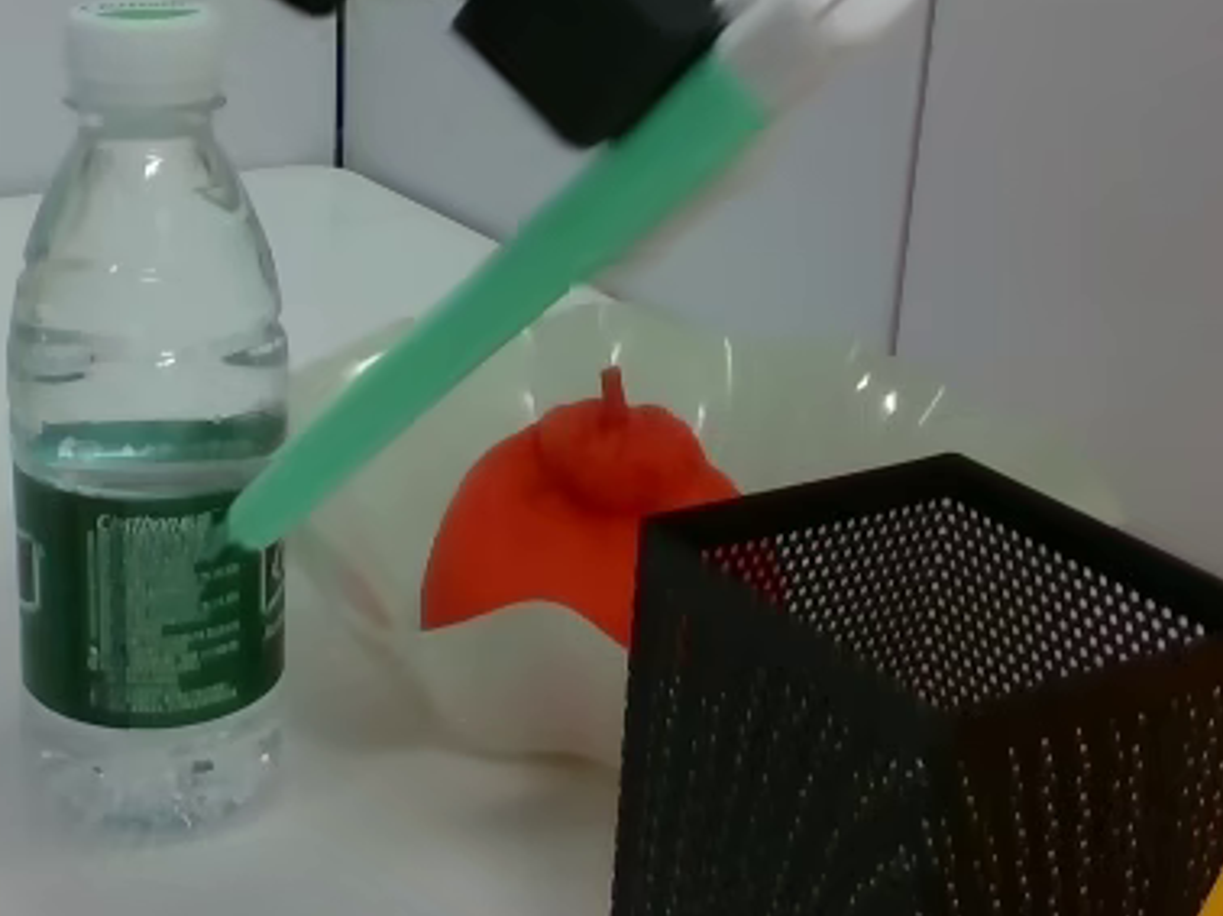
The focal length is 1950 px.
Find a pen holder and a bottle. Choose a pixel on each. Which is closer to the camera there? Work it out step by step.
Pen holder: at (939, 791), depth ≈ 27.2 cm
Bottle: at (150, 351), depth ≈ 39.5 cm
Depths: 27.2 < 39.5
Closer to the camera: pen holder
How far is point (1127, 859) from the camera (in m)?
0.296
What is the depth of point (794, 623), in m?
0.291
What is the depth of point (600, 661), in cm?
40.6
